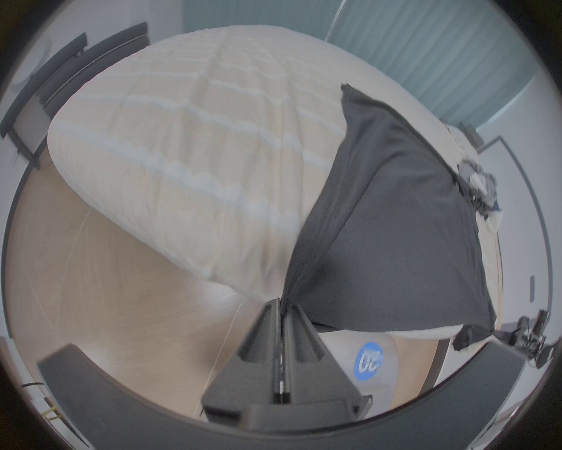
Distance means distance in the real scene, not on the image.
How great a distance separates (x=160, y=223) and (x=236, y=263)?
0.072 metres

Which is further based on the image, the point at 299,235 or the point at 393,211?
the point at 393,211

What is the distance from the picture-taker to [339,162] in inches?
5.77

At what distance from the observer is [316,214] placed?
0.121 metres

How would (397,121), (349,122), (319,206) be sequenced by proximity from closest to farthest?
1. (319,206)
2. (349,122)
3. (397,121)

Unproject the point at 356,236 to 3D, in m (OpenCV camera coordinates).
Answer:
(0.068, 0.010, 0.128)

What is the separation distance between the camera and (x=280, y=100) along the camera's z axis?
164mm

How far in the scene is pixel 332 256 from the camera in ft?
0.403

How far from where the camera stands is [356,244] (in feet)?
0.415

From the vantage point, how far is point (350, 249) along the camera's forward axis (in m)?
0.125

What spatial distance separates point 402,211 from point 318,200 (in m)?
0.106

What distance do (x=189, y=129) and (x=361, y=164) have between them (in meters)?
0.181

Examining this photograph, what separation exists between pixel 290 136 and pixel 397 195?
0.138 metres

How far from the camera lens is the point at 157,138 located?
4.36 inches

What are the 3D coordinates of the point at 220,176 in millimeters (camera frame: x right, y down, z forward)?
(-49, -40, 117)

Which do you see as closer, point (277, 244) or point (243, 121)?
point (277, 244)

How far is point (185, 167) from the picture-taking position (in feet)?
0.367

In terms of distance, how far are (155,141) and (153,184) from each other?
0.158 ft

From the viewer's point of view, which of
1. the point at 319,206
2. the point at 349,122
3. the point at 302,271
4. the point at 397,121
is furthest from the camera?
the point at 397,121

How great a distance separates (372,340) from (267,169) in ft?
1.356

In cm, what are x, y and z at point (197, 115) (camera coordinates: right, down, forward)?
(-8.9, -11.7, 12.8)

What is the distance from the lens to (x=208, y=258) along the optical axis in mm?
111
